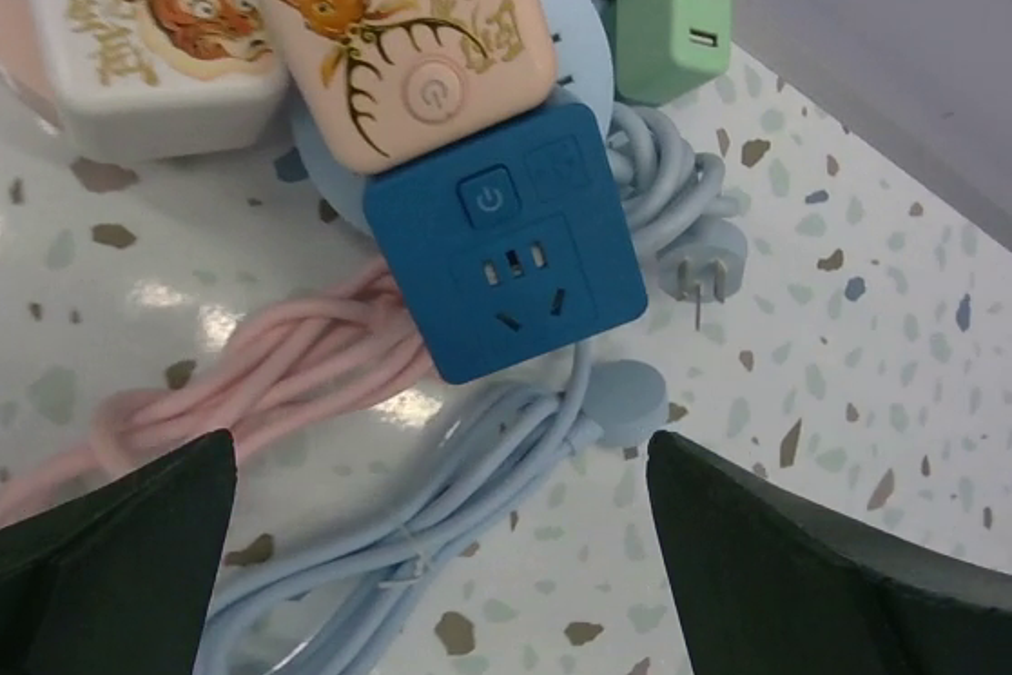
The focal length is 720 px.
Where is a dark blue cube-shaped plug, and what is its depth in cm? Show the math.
Pixel: (501, 234)
Endpoints: (404, 293), (620, 197)
Apparent size = sqrt((620 - 404)**2 + (293 - 197)**2) = 236 px
True size ~ 5.8 cm
Depth = focal length * true size / apparent size = 720 * 5.8 / 236 = 17.7 cm
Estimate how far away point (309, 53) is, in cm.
15.5
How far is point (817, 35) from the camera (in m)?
0.35
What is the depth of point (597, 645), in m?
0.32
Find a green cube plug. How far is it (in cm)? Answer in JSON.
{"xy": [671, 24], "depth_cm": 24.1}
